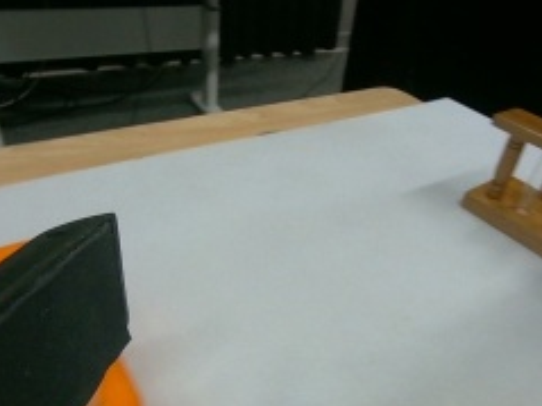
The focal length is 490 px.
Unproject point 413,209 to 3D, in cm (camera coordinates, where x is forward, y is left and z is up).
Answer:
(39.6, -11.8, -0.6)

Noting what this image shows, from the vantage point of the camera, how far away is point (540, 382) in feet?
0.858

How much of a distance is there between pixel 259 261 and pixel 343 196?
0.111m

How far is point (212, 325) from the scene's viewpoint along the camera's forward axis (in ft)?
0.918

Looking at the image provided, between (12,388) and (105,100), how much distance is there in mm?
2001

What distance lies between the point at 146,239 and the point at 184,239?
0.025m

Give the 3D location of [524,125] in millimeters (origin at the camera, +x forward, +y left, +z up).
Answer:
(346, -186, 57)

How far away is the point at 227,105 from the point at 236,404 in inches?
72.37

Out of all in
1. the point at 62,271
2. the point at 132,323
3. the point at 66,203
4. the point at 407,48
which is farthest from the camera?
the point at 407,48

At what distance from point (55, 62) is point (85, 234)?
7.149 ft

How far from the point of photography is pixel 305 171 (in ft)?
1.420

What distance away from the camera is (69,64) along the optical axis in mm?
2065

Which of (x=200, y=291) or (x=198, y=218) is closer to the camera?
(x=200, y=291)

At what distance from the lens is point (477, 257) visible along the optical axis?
35.2 centimetres

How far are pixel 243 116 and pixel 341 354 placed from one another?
1.137 feet

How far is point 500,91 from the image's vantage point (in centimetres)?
112.8

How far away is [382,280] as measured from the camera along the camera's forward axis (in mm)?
323

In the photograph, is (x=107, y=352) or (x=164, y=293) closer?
(x=107, y=352)

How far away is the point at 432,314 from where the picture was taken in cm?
30.0

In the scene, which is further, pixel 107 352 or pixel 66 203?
pixel 66 203

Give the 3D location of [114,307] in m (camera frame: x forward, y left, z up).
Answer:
(0.086, 0.027, -0.018)

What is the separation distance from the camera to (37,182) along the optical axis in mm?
381

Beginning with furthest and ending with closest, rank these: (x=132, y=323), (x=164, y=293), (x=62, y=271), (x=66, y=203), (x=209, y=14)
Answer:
(x=209, y=14) > (x=66, y=203) > (x=164, y=293) > (x=132, y=323) > (x=62, y=271)
